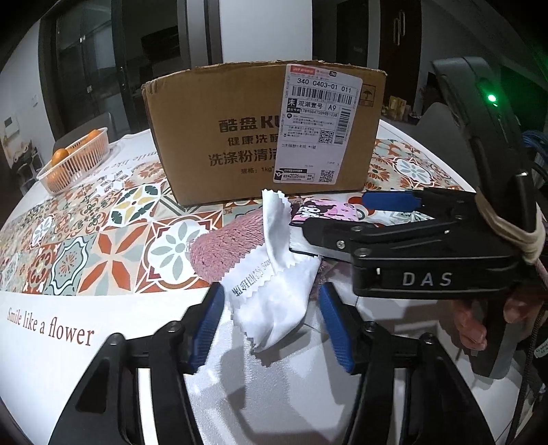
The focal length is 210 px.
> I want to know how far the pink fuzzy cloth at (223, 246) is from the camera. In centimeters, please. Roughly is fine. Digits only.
14
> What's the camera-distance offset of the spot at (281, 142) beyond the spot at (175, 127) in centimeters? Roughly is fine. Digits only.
3
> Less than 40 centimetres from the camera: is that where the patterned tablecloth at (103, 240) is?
Yes
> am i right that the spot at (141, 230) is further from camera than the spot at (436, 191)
Yes
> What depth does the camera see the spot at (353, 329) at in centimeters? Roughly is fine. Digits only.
8
